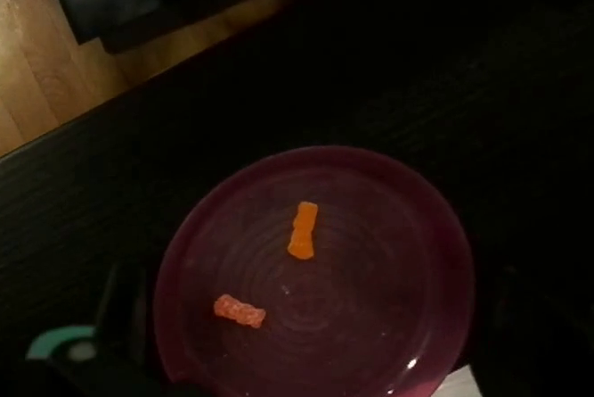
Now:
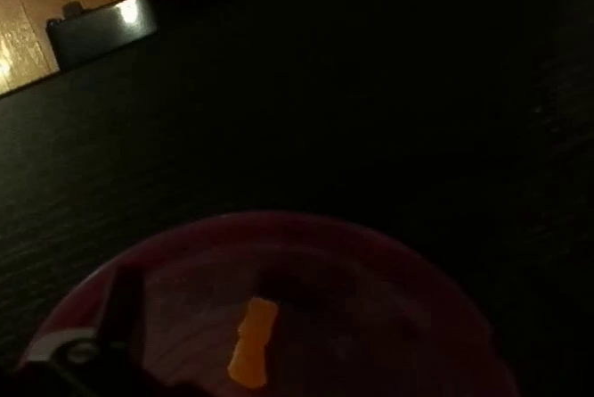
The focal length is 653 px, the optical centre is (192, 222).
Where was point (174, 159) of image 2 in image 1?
[245, 117]
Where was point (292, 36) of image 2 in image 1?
[315, 31]
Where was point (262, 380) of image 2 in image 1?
[310, 253]
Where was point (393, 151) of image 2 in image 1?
[383, 100]
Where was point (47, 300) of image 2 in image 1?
[170, 215]
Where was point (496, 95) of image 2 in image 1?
[447, 58]
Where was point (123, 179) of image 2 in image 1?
[213, 133]
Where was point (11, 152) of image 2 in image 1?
[141, 122]
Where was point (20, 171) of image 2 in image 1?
[148, 134]
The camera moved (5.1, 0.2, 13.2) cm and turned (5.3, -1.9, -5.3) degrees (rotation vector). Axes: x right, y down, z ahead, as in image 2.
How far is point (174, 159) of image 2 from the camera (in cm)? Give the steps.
In image 1: (245, 117)
Lens distortion: small
With the camera's turn undone = (245, 117) rotated by (-5.3, 1.9, 5.3) degrees = (273, 184)
Parallax in x = 273 - 174 = 99 px
Pixels from centre = 273 - 192 = 81 px
Depth = (focal length * move right - pixels from centre * move ahead) / parallax = (653 * 5.1 - 81 * 13.2) / 99 = (3330.3 - 1069.2) / 99 = 2261.1 / 99 = 22.8 cm
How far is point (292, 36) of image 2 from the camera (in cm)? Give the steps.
In image 1: (315, 31)
Lens distortion: small
With the camera's turn undone = (315, 31) rotated by (-5.3, 1.9, 5.3) degrees = (349, 107)
Parallax in y = 107 - 36 = 71 px
Pixels from centre = 107 - 222 = -115 px
Depth = (focal length * move down - pixels from centre * move ahead) / parallax = (653 * 0.2 - (-115) * 13.2) / 71 = (130.6 - (-1518)) / 71 = 1648.6 / 71 = 23.2 cm
